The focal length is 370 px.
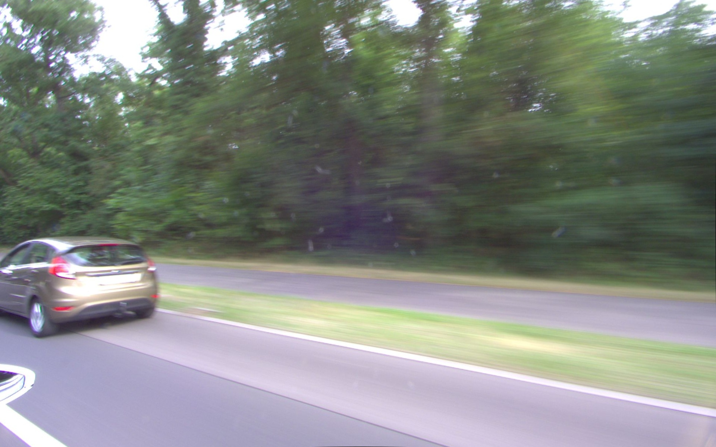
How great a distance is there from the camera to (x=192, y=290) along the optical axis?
30.3 feet

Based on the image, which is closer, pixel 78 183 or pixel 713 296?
pixel 713 296

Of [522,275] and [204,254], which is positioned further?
[204,254]

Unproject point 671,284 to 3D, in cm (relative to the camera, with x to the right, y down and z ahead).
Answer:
(744, 124, 870)

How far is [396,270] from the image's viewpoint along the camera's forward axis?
12.1 metres

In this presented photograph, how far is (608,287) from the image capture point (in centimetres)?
885

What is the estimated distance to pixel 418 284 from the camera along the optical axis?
949 centimetres

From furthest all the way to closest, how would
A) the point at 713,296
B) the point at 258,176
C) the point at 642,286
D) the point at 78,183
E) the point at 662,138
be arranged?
the point at 78,183 > the point at 258,176 > the point at 662,138 > the point at 642,286 > the point at 713,296

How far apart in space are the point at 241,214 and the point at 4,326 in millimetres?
9832

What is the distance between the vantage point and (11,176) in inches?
1259

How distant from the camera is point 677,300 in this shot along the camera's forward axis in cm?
722

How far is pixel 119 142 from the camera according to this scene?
28.8m

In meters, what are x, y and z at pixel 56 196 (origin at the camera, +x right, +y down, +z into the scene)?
(-20.74, -2.25, 25.10)

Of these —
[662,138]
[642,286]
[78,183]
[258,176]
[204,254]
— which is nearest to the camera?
[642,286]

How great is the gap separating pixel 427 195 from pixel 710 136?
7970 millimetres

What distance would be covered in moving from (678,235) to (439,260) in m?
6.17

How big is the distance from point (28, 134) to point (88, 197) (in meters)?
11.1

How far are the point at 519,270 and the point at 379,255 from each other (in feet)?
16.3

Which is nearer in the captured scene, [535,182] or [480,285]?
[480,285]

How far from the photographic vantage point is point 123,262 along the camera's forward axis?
6471mm

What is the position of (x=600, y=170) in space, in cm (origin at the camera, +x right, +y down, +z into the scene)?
(695, -164, 1049)

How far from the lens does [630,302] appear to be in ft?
23.3

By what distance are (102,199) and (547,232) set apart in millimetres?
27767
